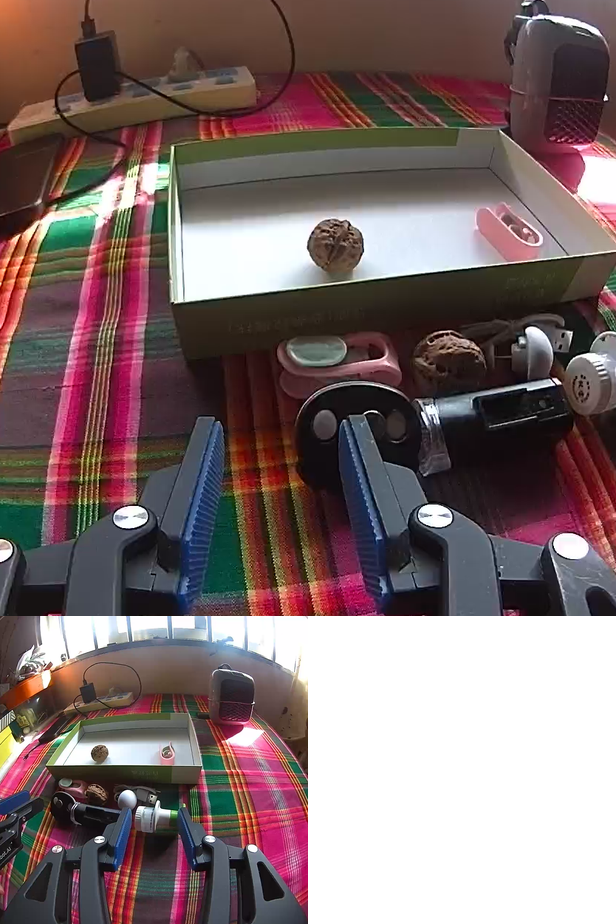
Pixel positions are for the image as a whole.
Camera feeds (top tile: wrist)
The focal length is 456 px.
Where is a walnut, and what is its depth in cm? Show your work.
Position in the image: (337, 246)
Endpoints: (314, 227), (358, 264)
Apparent span = sqrt((358 - 314)**2 + (264 - 227)**2) = 57 px
Actual span ~ 2.8 cm
Depth = focal length * actual span / apparent span = 456 * 2.8 / 57 = 22.4 cm
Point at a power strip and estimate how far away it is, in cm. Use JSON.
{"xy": [147, 101], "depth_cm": 38.8}
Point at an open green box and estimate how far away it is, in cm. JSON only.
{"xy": [538, 285], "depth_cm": 20.2}
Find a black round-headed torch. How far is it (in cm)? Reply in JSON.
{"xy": [502, 414], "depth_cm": 15.1}
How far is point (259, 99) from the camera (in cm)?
43.1
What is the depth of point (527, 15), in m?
0.31
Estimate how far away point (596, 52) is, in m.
0.28
